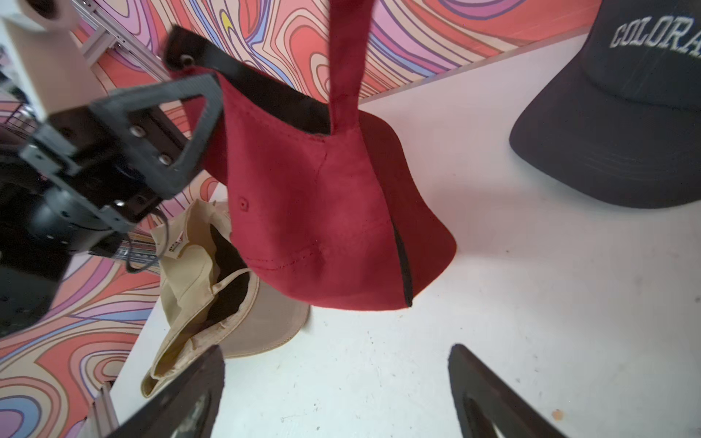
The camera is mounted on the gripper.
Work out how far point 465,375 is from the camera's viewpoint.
It's 8 cm away.
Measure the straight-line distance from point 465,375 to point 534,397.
Roughly 17 cm in a straight line.
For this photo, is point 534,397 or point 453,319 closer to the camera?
The nearer one is point 534,397.
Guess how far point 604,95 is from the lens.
It's roughly 22 cm from the lens.
